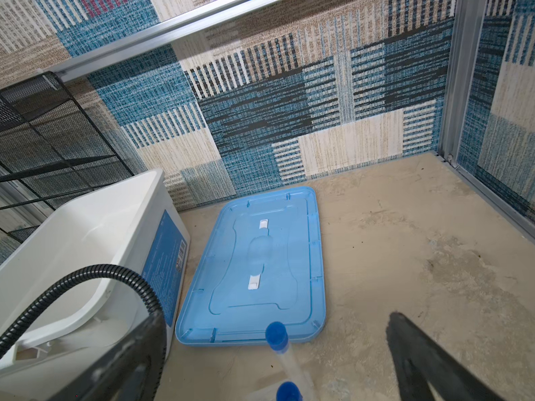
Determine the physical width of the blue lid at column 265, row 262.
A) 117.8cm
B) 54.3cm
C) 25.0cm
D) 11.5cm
C

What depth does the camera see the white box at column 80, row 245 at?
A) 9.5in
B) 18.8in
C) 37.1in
B

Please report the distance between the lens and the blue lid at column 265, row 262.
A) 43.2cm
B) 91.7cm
A

